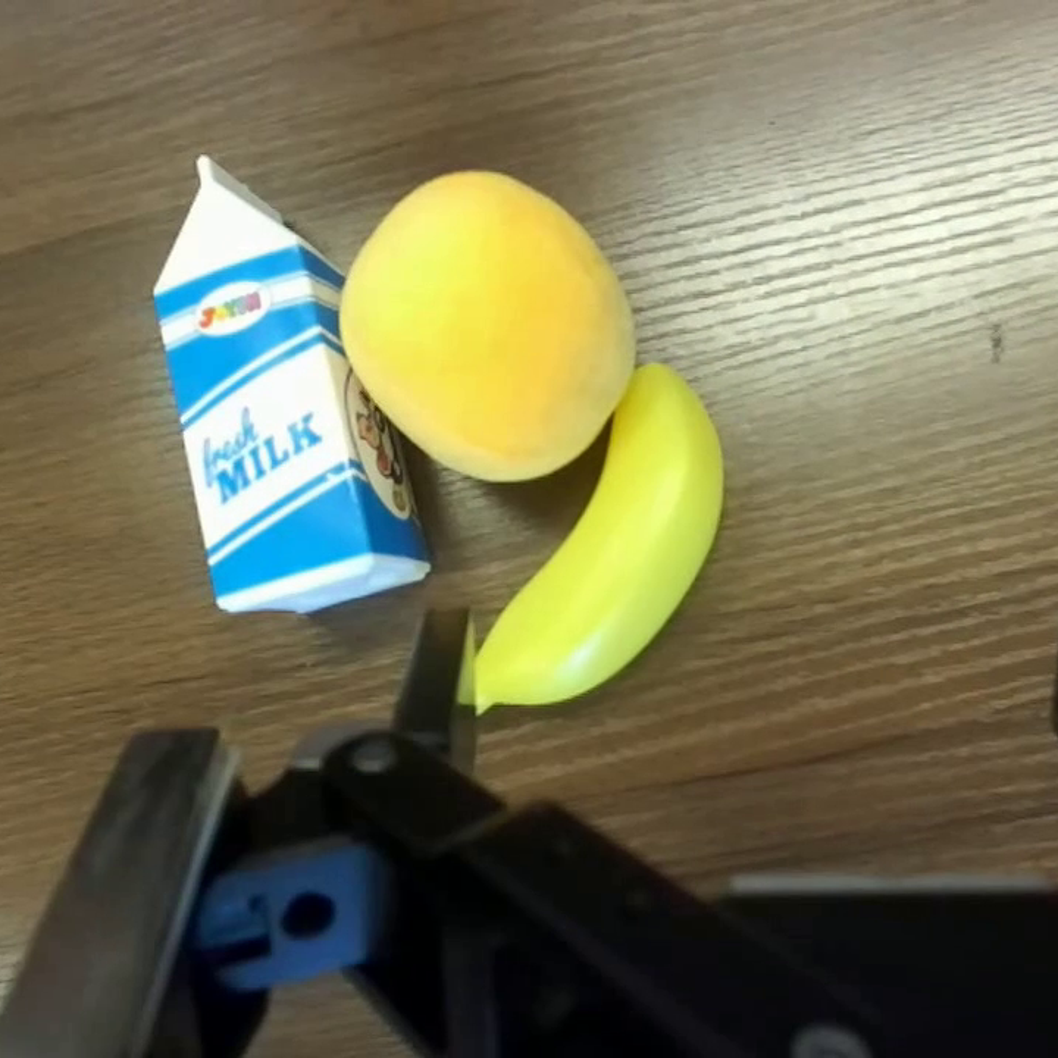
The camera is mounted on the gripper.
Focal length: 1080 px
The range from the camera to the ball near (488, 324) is 21.8 cm.
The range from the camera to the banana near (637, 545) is 24.6 cm.
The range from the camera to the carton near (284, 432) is 24.0 cm.
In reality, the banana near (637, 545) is 3.1 cm wide.
